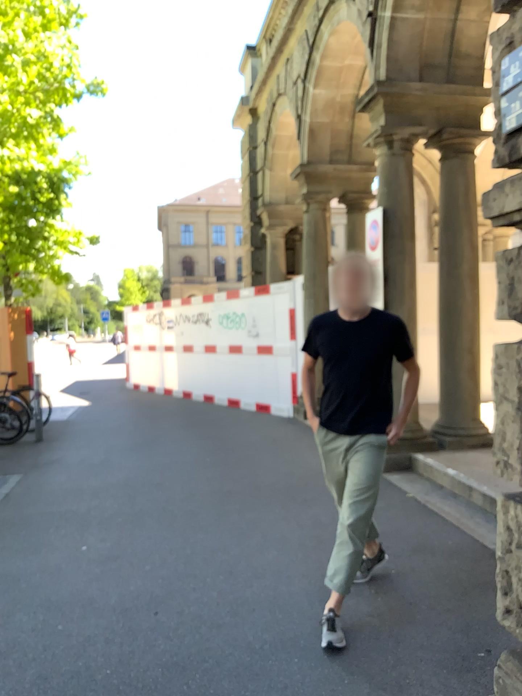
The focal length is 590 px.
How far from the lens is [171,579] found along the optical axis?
345 cm

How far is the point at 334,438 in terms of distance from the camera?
116 inches

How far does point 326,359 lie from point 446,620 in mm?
1398

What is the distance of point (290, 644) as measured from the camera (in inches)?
106

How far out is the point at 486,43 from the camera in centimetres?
188

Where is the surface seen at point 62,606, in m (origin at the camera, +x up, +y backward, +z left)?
(-1.41, -3.18, 1.08)

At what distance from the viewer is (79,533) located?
14.1 feet

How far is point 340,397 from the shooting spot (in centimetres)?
293

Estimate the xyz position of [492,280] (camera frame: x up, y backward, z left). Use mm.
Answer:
(219, -1951, -764)

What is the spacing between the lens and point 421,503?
460cm

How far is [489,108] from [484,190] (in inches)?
9.9

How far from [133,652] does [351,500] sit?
48.1 inches

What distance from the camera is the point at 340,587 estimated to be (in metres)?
2.71

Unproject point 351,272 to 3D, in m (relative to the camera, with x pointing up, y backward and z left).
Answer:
(0.36, -2.83, -0.43)

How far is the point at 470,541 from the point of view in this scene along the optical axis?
3865 mm

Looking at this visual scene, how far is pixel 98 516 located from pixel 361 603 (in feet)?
8.01

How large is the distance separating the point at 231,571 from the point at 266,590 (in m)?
0.35
